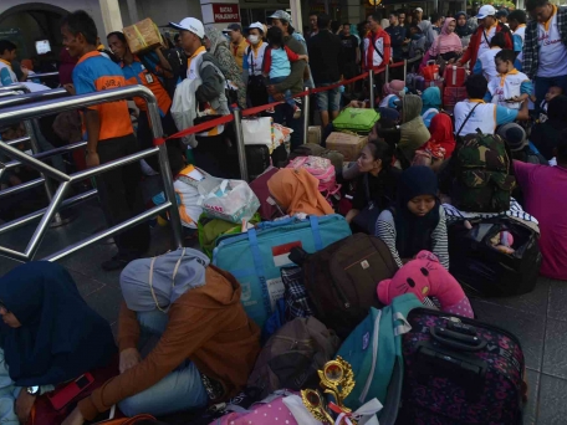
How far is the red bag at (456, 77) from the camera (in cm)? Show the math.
Edges: (443, 76), (466, 76)
True span ≈ 30.8 cm
Span in the image = 466 - 443 = 23 px
Focal length ≈ 420 px
Distance = focal length × true span / span in the image = 420 × 30.8 / 23 = 562.4 cm
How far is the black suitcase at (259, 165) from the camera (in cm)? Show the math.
Edges: (252, 144), (252, 180)
True span ≈ 34.9 cm
Span in the image = 180 - 144 = 36 px
Distance = focal length × true span / span in the image = 420 × 34.9 / 36 = 407.2 cm
